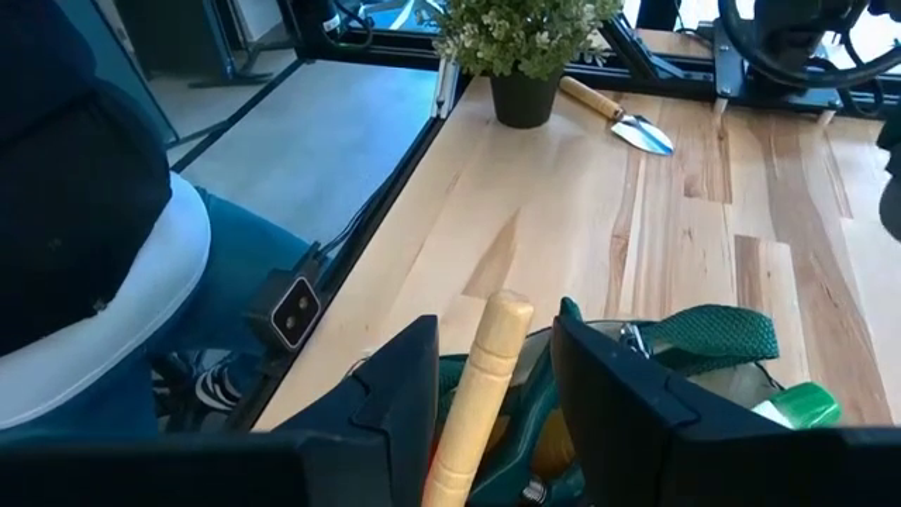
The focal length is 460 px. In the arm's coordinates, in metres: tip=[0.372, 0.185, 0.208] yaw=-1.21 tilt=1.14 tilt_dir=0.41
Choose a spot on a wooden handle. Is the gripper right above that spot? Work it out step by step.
Wooden handle: pixel (479, 368)
Going straight down, the gripper lands at: (513, 474)
Gap right in the picture ≈ -0.009 m
Gap up in the picture ≈ 0.016 m
Picture right, in the arm's axes = (cos(yaw), sin(yaw)) = (cos(-1.21), sin(-1.21)) = (0.353, -0.936)
Picture up, in the arm's axes = (-sin(yaw), cos(yaw)) = (0.936, 0.353)
Move = gap right * picture right + gap up * picture up = -0.009 * (0.353, -0.936) + 0.016 * (0.936, 0.353) = (0.012, 0.014) m
New position = tip + move = (0.372, 0.185) + (0.012, 0.014) = (0.384, 0.199) m
Distance to move = sqrt(0.012^2 + 0.014^2) = 0.018 m
Lined up (within 0.02 m)? 0.018 < 0.02, so yes
